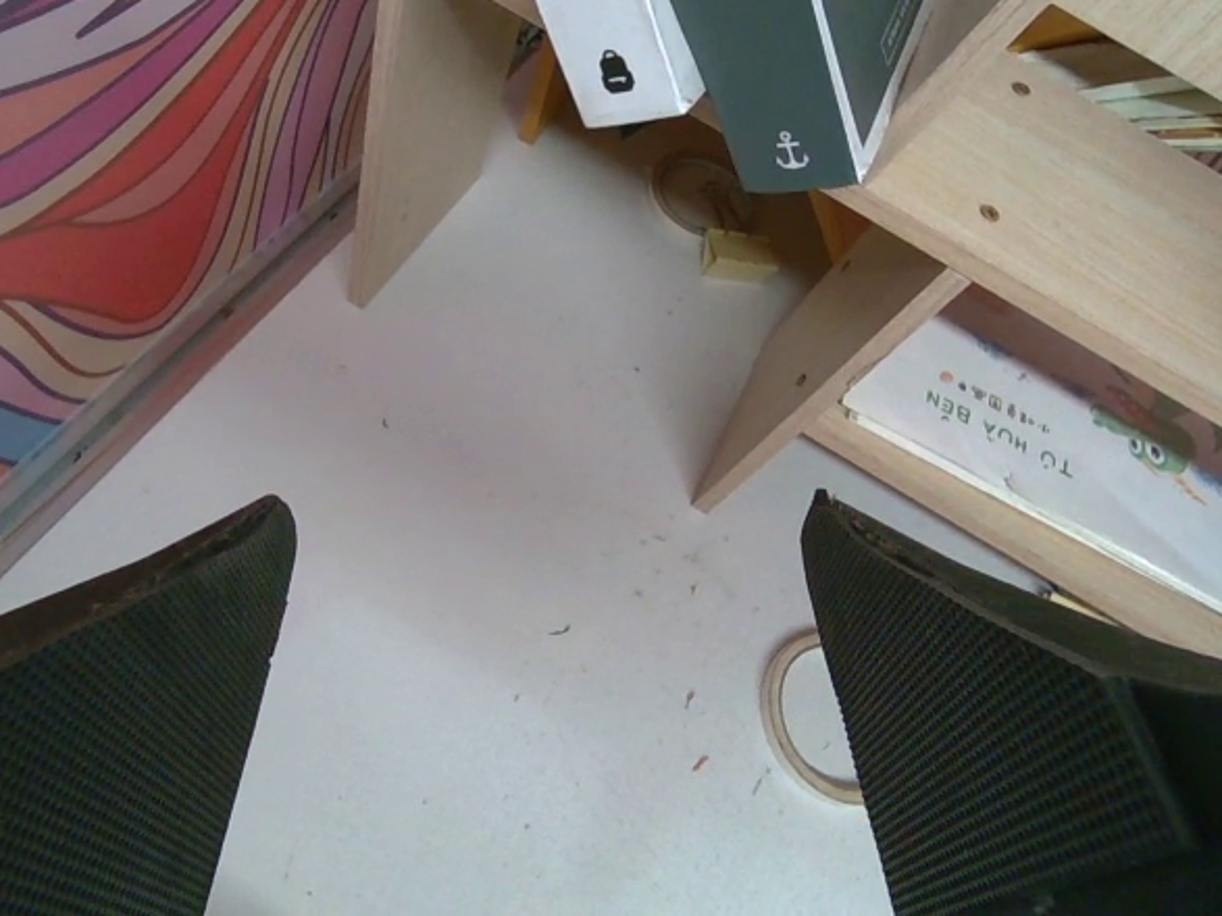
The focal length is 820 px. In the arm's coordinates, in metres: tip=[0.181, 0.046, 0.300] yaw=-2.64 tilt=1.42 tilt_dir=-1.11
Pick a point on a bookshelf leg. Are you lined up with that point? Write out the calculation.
Bookshelf leg: pixel (885, 286)
Going straight down, the gripper lands at: (384, 752)
Gap right in the picture ≈ 0.188 m
Gap up in the picture ≈ 0.180 m
Picture right, in the arm's axes = (cos(yaw), sin(yaw)) = (cos(-2.64), sin(-2.64)) = (-0.877, -0.481)
Picture up, in the arm's axes = (-sin(yaw), cos(yaw)) = (0.481, -0.877)
Move = gap right × picture right + gap up × picture up = 0.188 × (-0.877, -0.481) + 0.180 × (0.481, -0.877) = (-0.078, -0.248) m
Target = tip + move = (0.181, 0.046) + (-0.078, -0.248) = (0.103, -0.202) m
Distance to move = √((-0.078)² + (-0.248)²) = 0.260 m
Lined up (within 0.02 m)? 0.260 ≥ 0.02, so no
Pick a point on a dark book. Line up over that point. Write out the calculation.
Dark book: pixel (798, 9)
Going straight down, the gripper lands at: (384, 752)
Gap right in the picture ≈ 0.063 m
Gap up in the picture ≈ 0.146 m
Picture right, in the arm's axes = (cos(yaw), sin(yaw)) = (cos(-2.64), sin(-2.64)) = (-0.877, -0.481)
Picture up, in the arm's axes = (-sin(yaw), cos(yaw)) = (0.481, -0.877)
Move = gap right × picture right + gap up × picture up = 0.063 × (-0.877, -0.481) + 0.146 × (0.481, -0.877) = (0.015, -0.158) m
Target = tip + move = (0.181, 0.046) + (0.015, -0.158) = (0.196, -0.112) m
Distance to move = √(0.015² + (-0.158)²) = 0.159 m
Lined up before the move (within 0.02 m)? 0.159 ≥ 0.02, so no
